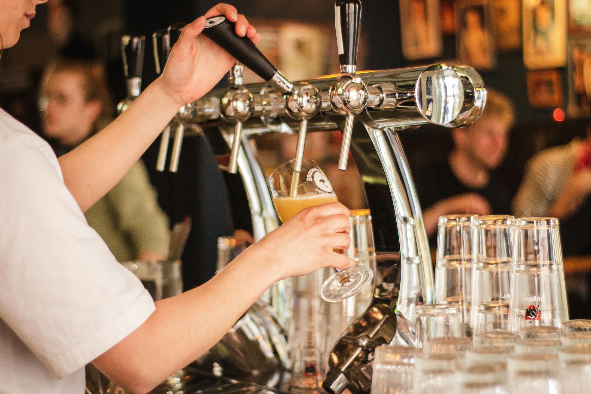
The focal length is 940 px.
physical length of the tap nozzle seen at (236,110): 0.5 ft
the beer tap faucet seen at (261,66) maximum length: 0.7 ft
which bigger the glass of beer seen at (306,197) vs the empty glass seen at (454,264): the glass of beer
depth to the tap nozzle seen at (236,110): 4.2 ft
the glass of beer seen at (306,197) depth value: 4.0 ft
